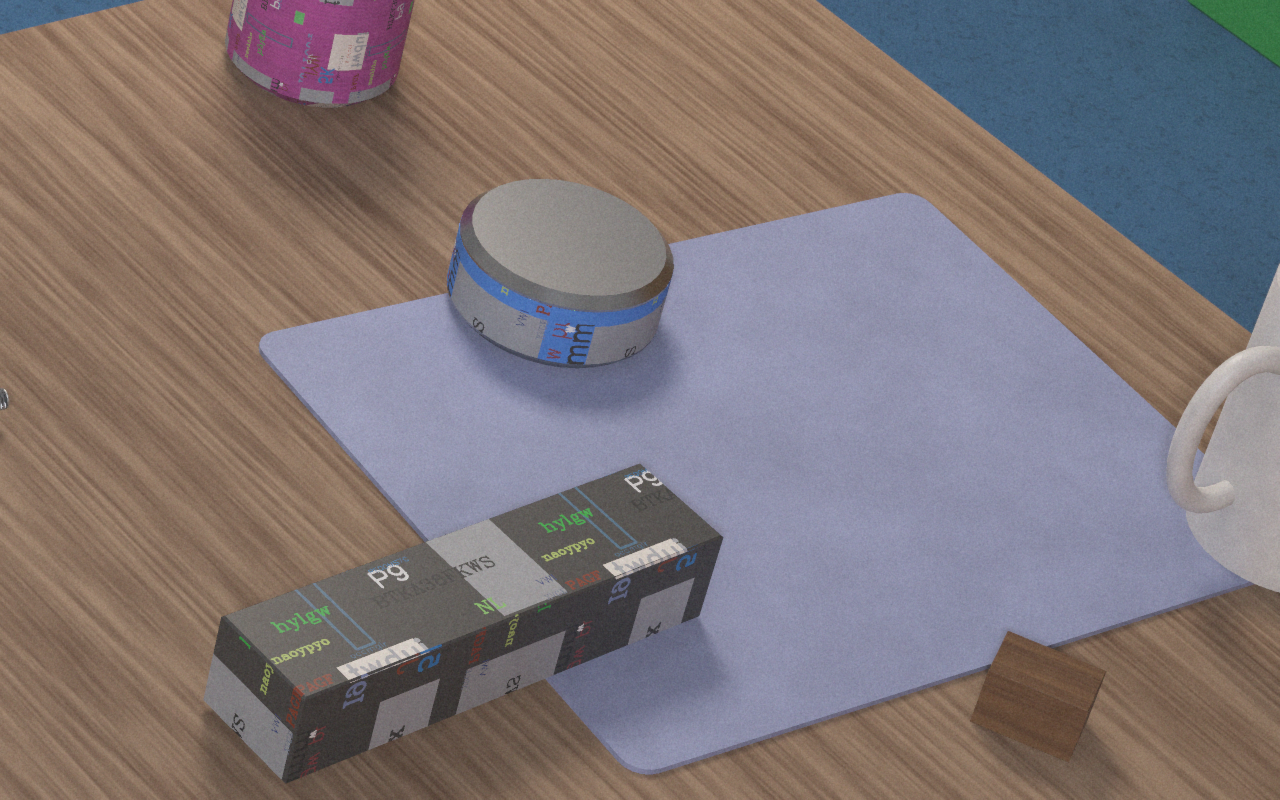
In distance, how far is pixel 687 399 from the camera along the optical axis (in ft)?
5.039

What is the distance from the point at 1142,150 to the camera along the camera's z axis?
9.811 ft

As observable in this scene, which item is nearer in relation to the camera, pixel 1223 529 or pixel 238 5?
pixel 1223 529

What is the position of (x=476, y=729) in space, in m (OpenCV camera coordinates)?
(-0.056, 0.112, 1.358)

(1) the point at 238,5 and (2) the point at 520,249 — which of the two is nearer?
(2) the point at 520,249

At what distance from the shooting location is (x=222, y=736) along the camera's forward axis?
52.21 inches

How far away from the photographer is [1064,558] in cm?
150.9

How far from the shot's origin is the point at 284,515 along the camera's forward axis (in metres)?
1.427

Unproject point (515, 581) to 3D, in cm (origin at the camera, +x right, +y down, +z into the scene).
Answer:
(-4.3, 6.2, 136.1)

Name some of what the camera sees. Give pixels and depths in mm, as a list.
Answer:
- can (559, 273): 1522 mm
- mug (1236, 456): 1510 mm

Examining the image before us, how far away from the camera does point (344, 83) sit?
1.635 meters

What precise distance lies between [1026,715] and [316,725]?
0.266m

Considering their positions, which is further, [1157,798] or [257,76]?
[257,76]

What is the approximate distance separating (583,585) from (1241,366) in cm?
27.2

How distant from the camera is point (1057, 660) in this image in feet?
4.660

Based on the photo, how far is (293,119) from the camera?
1.634 m

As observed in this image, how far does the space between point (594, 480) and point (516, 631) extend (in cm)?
8.6

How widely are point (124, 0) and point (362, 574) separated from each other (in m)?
1.553
